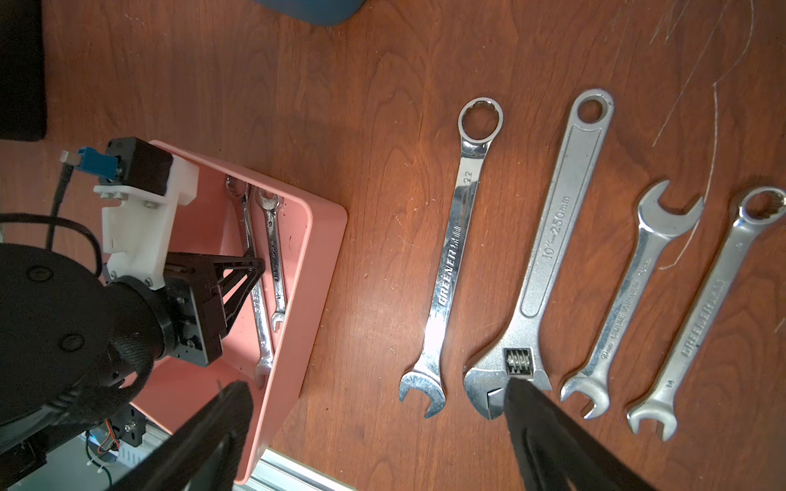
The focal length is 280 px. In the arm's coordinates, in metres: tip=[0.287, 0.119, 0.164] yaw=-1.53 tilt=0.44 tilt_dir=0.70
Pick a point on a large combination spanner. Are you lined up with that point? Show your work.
Large combination spanner: pixel (457, 251)
Spot straight below the gripper: (433, 286)
Gap right in the picture ≈ 0.018 m
Gap up in the picture ≈ 0.029 m
Picture right, in the arm's axes = (cos(yaw), sin(yaw)) = (cos(-1.53), sin(-1.53)) = (0.041, -0.999)
Picture up, in the arm's axes = (-sin(yaw), cos(yaw)) = (0.999, 0.041)
Move = gap right × picture right + gap up × picture up = 0.018 × (0.041, -0.999) + 0.029 × (0.999, 0.041) = (0.030, -0.017) m
Goal = tip + move = (0.287, 0.119) + (0.030, -0.017) = (0.317, 0.102) m
Length of the move = √(0.030² + (-0.017)²) = 0.034 m
Lined up (within 0.02 m)? 0.034 ≥ 0.02, so no
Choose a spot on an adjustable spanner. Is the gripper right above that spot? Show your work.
Adjustable spanner: pixel (553, 237)
Spot straight below the gripper: (433, 286)
Gap right in the picture ≈ 0.087 m
Gap up in the picture ≈ 0.041 m
Picture right, in the arm's axes = (cos(yaw), sin(yaw)) = (cos(-1.53), sin(-1.53)) = (0.041, -0.999)
Picture up, in the arm's axes = (-sin(yaw), cos(yaw)) = (0.999, 0.041)
Move = gap right × picture right + gap up × picture up = 0.087 × (0.041, -0.999) + 0.041 × (0.999, 0.041) = (0.045, -0.085) m
Goal = tip + move = (0.287, 0.119) + (0.045, -0.085) = (0.332, 0.034) m
Length of the move = √(0.045² + (-0.085)²) = 0.096 m
Lined up (within 0.02 m)? 0.096 ≥ 0.02, so no
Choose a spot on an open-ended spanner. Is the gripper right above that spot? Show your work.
Open-ended spanner: pixel (629, 293)
Spot straight below the gripper: (433, 286)
Gap right in the picture ≈ 0.138 m
Gap up in the picture ≈ 0.006 m, ignoring height (the point only appears below the landing spot because of the viewpoint)
Picture right, in the arm's axes = (cos(yaw), sin(yaw)) = (cos(-1.53), sin(-1.53)) = (0.041, -0.999)
Picture up, in the arm's axes = (-sin(yaw), cos(yaw)) = (0.999, 0.041)
Move = gap right × picture right + gap up × picture up = 0.138 × (0.041, -0.999) + 0.006 × (0.999, 0.041) = (0.012, -0.138) m
Goal = tip + move = (0.287, 0.119) + (0.012, -0.138) = (0.299, -0.019) m
Length of the move = √(0.012² + (-0.138)²) = 0.139 m
Lined up (within 0.02 m)? 0.139 ≥ 0.02, so no
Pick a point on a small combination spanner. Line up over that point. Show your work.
Small combination spanner: pixel (701, 306)
Spot straight below the gripper: (433, 286)
Gap right in the picture ≈ 0.178 m
Gap up in the picture ≈ 0.001 m
Picture right, in the arm's axes = (cos(yaw), sin(yaw)) = (cos(-1.53), sin(-1.53)) = (0.041, -0.999)
Picture up, in the arm's axes = (-sin(yaw), cos(yaw)) = (0.999, 0.041)
Move = gap right × picture right + gap up × picture up = 0.178 × (0.041, -0.999) + 0.001 × (0.999, 0.041) = (0.008, -0.178) m
Goal = tip + move = (0.287, 0.119) + (0.008, -0.178) = (0.295, -0.059) m
Length of the move = √(0.008² + (-0.178)²) = 0.178 m
Lined up before moving (within 0.02 m)? 0.178 ≥ 0.02, so no
